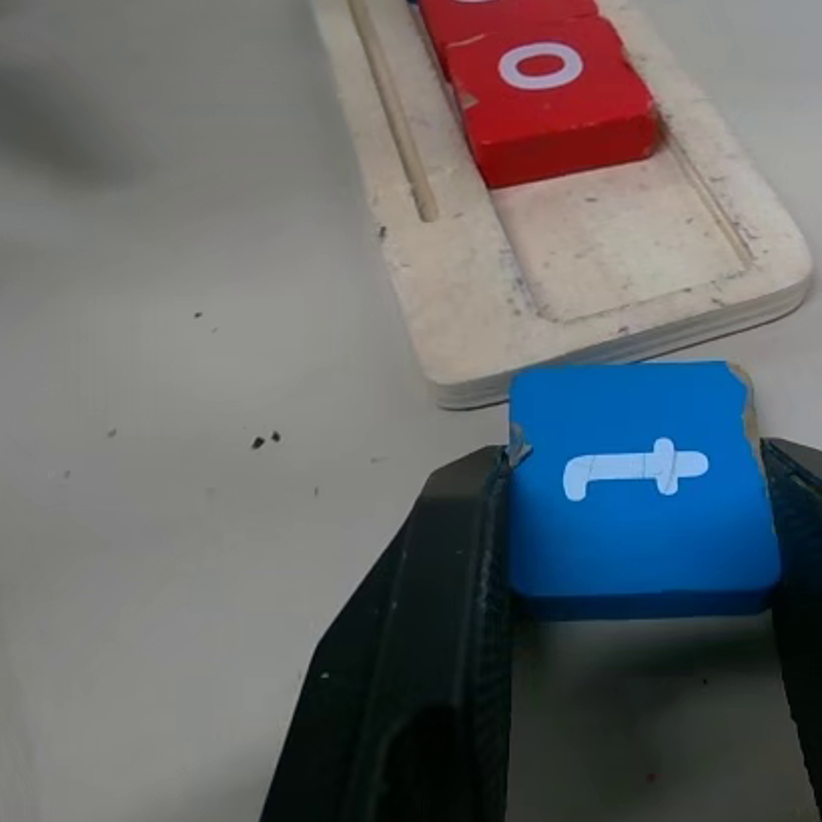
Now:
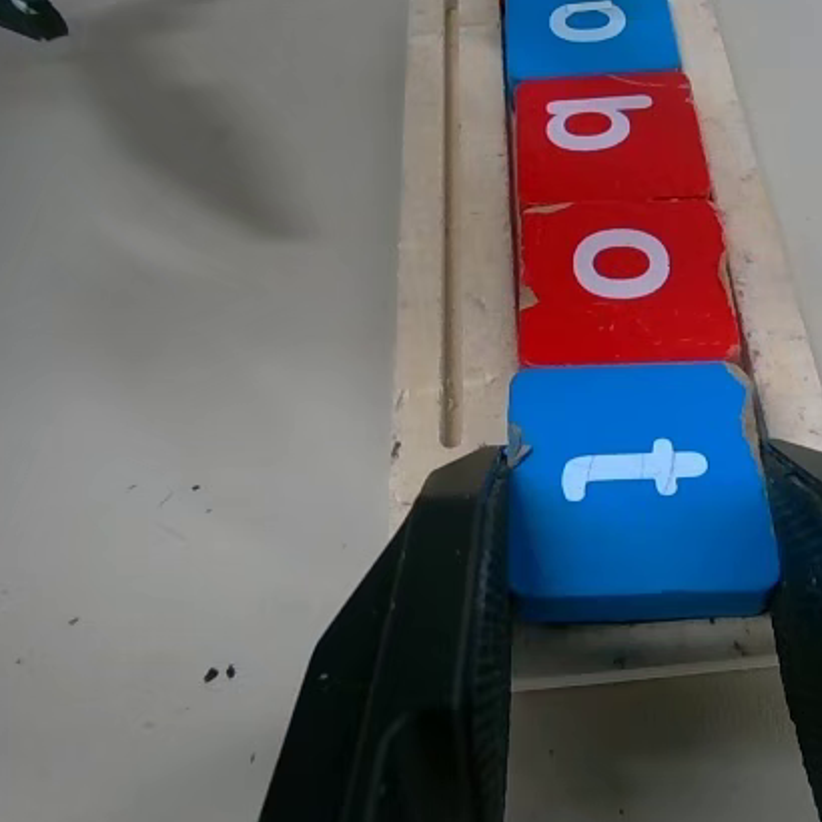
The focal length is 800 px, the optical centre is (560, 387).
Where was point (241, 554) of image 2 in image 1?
[259, 339]
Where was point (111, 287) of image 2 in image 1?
[64, 179]
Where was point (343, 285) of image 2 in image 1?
[294, 136]
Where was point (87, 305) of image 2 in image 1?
[43, 196]
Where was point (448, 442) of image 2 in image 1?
[427, 219]
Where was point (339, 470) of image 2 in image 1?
[333, 261]
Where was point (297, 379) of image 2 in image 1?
[272, 208]
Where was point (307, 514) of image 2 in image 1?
[313, 298]
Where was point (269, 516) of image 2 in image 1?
[277, 307]
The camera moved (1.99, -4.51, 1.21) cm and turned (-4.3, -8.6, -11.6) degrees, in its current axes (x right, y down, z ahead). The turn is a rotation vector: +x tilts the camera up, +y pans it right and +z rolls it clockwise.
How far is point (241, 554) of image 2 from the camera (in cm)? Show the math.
In image 1: (259, 339)
Lens distortion: small
Corrected for the turn = (259, 339) rotated by (4.3, 8.6, 11.6) degrees = (408, 236)
Disparity in y = 236 - 554 = -318 px
Pixels from centre = 236 - 387 = -151 px
Depth = (focal length × move down - pixels from centre × move ahead) / disparity = (800 × (-4.51) - (-151) × 1.21) / (-318) = (-3608 - (-182.71)) / (-318) = -3425.29 / (-318) = 10.8 cm
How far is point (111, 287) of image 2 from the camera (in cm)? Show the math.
In image 1: (64, 179)
Lens distortion: too large to triangulate
Depth by eye ≈ 13.3 cm
